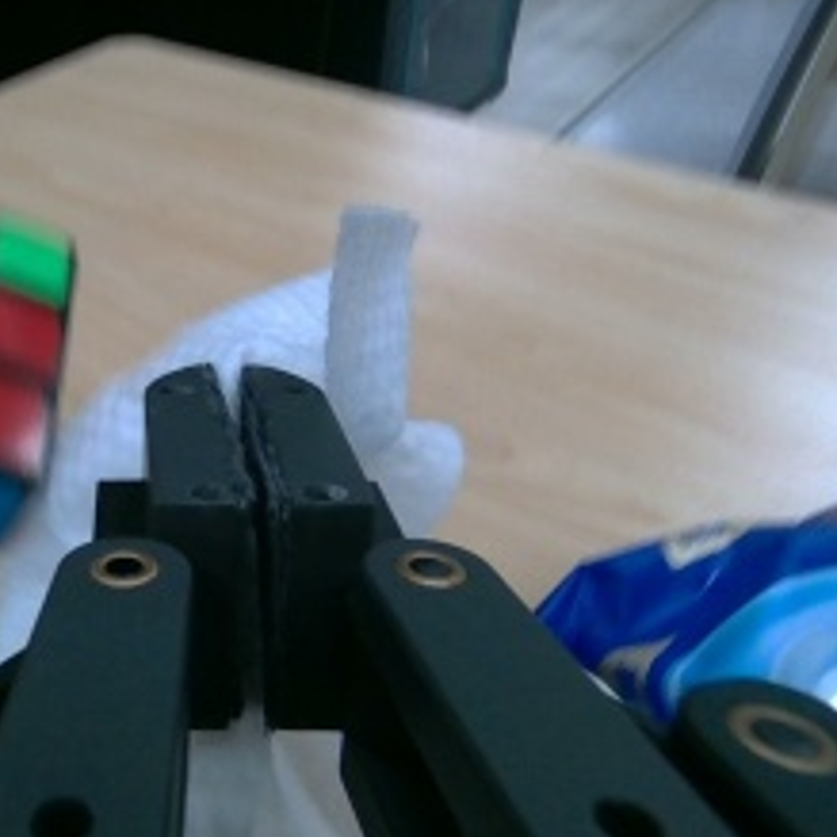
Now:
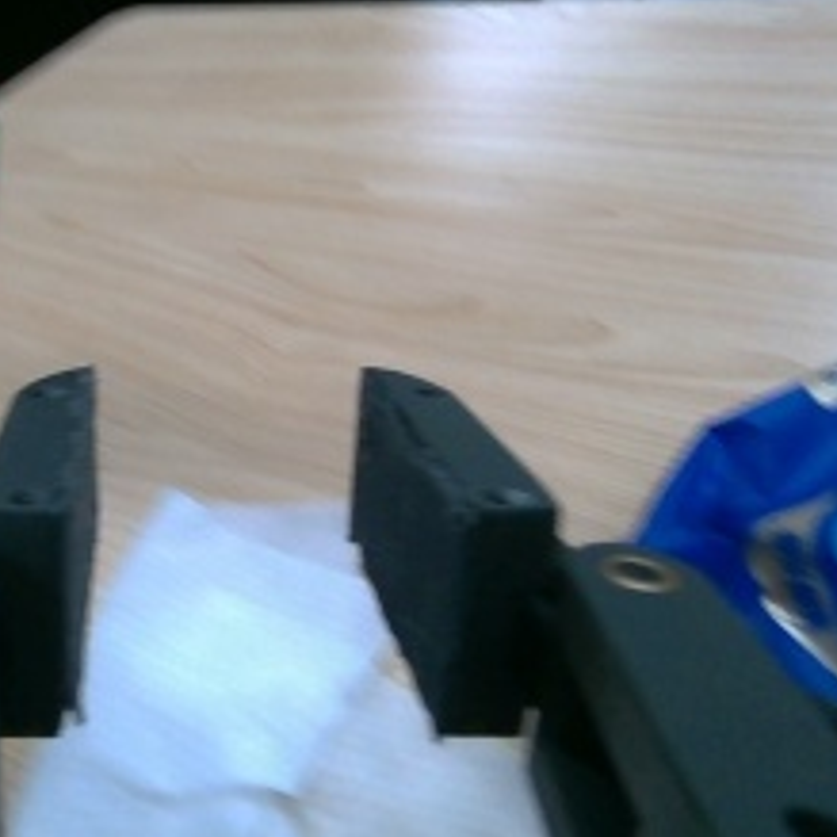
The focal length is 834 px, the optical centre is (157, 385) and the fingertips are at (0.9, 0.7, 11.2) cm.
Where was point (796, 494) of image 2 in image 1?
[641, 636]
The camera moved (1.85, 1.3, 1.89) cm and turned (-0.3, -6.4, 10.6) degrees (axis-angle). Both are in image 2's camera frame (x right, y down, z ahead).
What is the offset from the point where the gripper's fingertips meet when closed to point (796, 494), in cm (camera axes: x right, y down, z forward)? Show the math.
In image 1: (641, 636)
Lens distortion: small
Without the rotation = (641, 636) rotated by (0.3, 6.4, -10.6) degrees = (816, 541)
Parallax in y = 541 − 494 = 47 px
Pixels from centre = 541 − 385 = 156 px
Depth = (focal length × move down − pixels from centre × move ahead) / parallax = (834 × 1.3 − 156 × 1.89) / 47 = (1084.2 − 294.84) / 47 = 789.36 / 47 = 16.8 cm
Right of the camera ≈ 13.1 cm
Down from the camera ≈ 2.2 cm
Offset = (right, down, depth) − fingertips = (13.1, 2.2, 16.8) − (0.9, 0.7, 11.2) = (12.2, 1.5, 5.6) cm
Between the fingers? no
